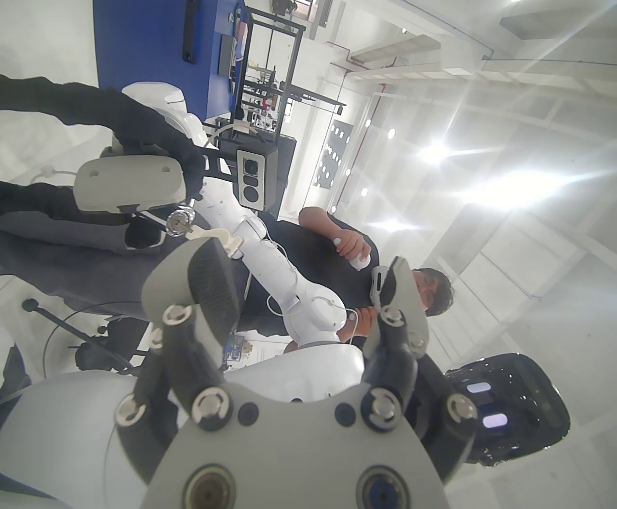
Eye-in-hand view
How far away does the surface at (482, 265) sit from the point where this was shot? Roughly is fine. It's roughly 4.5 m from the lens.
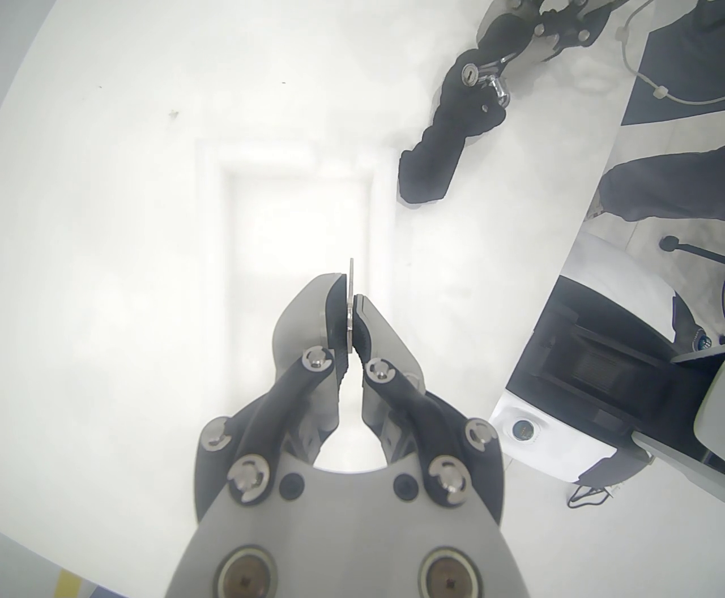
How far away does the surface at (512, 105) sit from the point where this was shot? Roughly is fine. It's roughly 0.3 m from the lens.
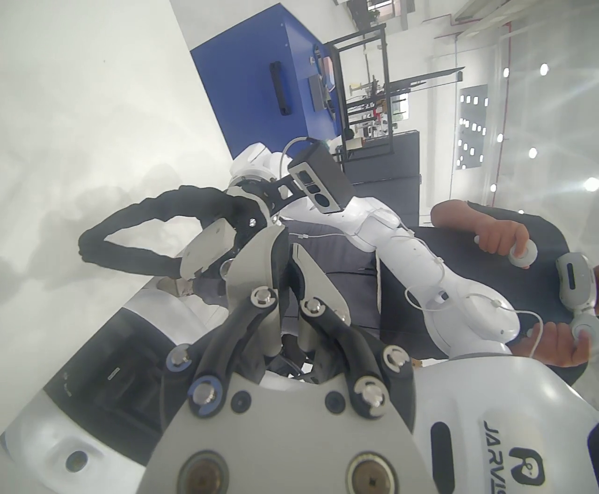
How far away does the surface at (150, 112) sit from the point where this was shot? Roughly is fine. It's roughly 0.4 m from the lens.
